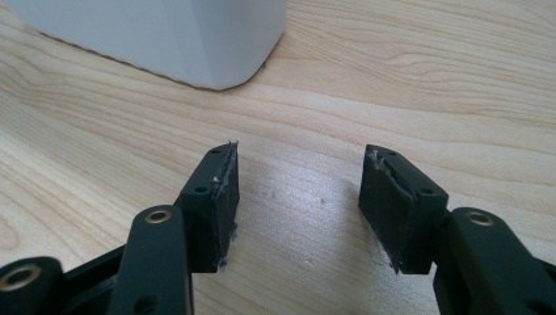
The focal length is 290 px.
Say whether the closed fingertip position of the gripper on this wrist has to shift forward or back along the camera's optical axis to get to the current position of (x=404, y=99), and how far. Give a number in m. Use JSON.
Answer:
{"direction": "forward", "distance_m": 0.022}

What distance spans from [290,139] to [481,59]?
0.11 meters

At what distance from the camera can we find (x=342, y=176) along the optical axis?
0.11 meters

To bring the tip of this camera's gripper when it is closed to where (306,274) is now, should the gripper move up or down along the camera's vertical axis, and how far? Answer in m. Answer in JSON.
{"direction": "down", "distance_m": 0.033}

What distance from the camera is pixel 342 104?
0.433ft

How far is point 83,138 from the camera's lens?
0.401 ft

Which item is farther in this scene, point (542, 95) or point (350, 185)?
point (542, 95)

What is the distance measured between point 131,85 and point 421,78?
0.14 m

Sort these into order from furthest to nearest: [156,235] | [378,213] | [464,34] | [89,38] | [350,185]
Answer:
1. [464,34]
2. [89,38]
3. [350,185]
4. [378,213]
5. [156,235]

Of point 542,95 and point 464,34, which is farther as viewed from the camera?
point 464,34

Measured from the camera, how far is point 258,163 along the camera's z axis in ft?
0.38

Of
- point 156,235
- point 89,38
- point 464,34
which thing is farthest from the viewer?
point 464,34

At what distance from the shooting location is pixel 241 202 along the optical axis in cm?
10.8

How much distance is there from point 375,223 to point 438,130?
63 millimetres

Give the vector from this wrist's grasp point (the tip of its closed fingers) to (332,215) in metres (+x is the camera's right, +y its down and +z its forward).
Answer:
(0.011, 0.015, -0.007)

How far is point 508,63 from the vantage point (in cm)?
14.7

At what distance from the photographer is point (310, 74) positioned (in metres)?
0.14

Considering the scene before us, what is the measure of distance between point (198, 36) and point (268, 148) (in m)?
0.05

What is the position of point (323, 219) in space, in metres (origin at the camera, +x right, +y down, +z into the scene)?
(0.017, 0.023, 0.105)

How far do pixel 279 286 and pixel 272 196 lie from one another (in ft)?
0.10

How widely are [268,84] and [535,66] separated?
0.452ft

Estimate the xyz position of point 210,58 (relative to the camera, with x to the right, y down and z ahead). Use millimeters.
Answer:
(-27, -39, 113)

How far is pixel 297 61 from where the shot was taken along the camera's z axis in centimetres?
14.6

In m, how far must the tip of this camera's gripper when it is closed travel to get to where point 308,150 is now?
0.01

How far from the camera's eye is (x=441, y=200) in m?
0.07

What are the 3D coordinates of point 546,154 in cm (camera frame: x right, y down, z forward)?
(11.3, -0.1, 12.0)

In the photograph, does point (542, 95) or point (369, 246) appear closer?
point (369, 246)
